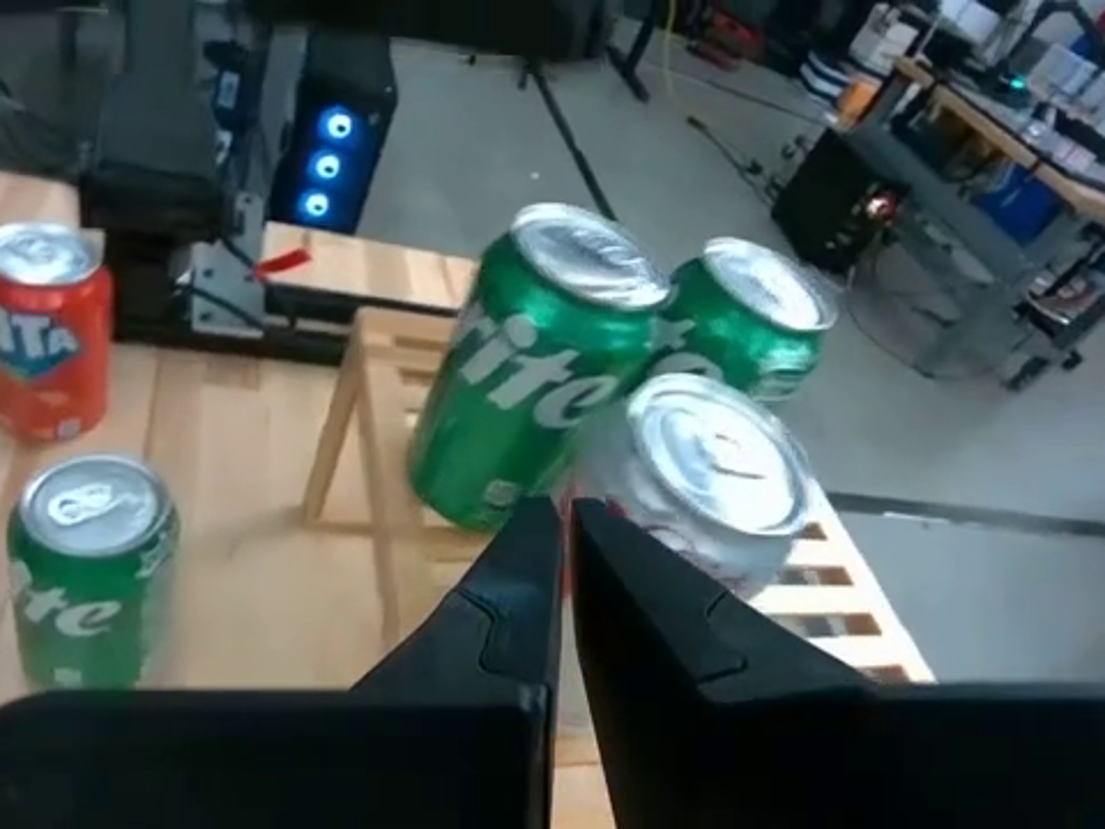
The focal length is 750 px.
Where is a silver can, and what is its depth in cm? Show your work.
Location: (689, 459)
Endpoints: (597, 416), (801, 529)
Size in pixels = √((801 - 597)² + (529 - 416)²) = 233 px
Physical size ≈ 5.8 cm
Depth = focal length × physical size / size in pixels = 750 × 5.8 / 233 = 18.7 cm
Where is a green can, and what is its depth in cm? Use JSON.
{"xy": [546, 358], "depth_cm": 23.8}
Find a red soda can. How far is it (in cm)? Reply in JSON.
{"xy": [40, 275], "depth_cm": 38.2}
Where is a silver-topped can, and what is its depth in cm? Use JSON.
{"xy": [751, 312], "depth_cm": 26.7}
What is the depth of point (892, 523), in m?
2.194
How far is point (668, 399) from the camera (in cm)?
20.2
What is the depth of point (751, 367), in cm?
27.1
